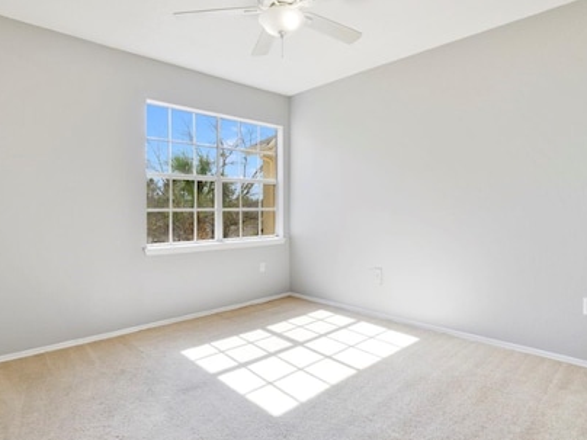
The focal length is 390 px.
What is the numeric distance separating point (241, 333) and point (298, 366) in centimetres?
88

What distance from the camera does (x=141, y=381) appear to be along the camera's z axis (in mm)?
2653

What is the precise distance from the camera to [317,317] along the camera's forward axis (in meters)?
3.95

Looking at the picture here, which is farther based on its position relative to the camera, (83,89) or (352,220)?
(352,220)

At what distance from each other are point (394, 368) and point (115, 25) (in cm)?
328

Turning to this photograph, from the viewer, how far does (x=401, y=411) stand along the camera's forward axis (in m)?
2.16

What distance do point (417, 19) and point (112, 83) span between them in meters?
2.60

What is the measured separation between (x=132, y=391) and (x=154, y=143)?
2.31 metres

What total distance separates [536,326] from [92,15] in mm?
3991

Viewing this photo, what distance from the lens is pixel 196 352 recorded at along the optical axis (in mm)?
3121

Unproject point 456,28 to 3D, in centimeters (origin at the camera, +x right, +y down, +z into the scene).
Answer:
(129, -151, 300)

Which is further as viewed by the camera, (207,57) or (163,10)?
(207,57)

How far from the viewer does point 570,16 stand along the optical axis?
2606 mm

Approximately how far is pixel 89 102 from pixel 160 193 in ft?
3.28

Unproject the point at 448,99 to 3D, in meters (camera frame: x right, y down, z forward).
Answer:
(1.35, -1.04, 3.32)

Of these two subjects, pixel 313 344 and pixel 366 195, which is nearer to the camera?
pixel 313 344

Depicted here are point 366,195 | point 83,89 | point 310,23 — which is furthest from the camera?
point 366,195

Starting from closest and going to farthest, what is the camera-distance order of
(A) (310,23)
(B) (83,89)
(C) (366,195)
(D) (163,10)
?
1. (A) (310,23)
2. (D) (163,10)
3. (B) (83,89)
4. (C) (366,195)

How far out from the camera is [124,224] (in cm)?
363

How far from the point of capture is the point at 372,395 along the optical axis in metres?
2.35

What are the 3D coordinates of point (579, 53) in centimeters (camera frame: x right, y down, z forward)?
(197, -115, 258)

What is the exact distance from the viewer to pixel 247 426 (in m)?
2.08

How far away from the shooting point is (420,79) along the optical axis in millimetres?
3517
